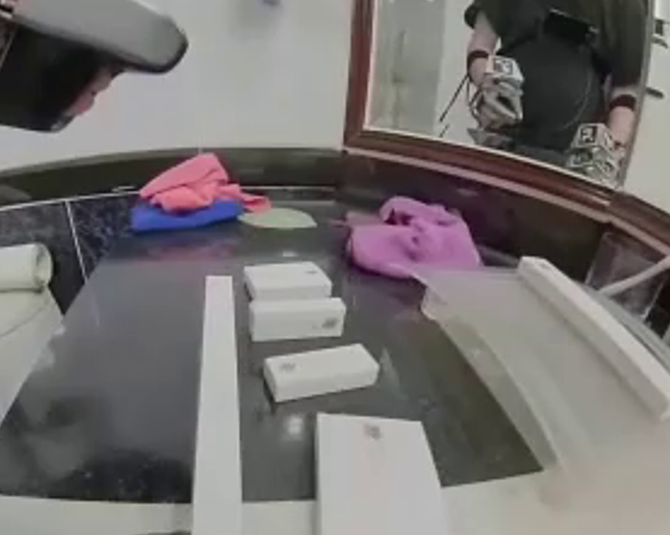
| distant one of the surface at (x=35, y=260), the surface at (x=455, y=388) | The surface at (x=35, y=260). |
| camera range to the surface at (x=262, y=352) | 258 mm. |
| depth reading for the surface at (x=417, y=68) | 1632 mm. |
| 3D distance between the surface at (x=417, y=68) and the surface at (x=35, y=260) | 1668 mm. |
| the surface at (x=153, y=451) z distance from camera | 162 mm. |
| viewer distance to the surface at (x=211, y=122) | 548 mm. |
| the surface at (x=349, y=308) depth (from camera) | 338 mm. |
| range the surface at (x=455, y=388) to the surface at (x=153, y=451) | 208 mm. |
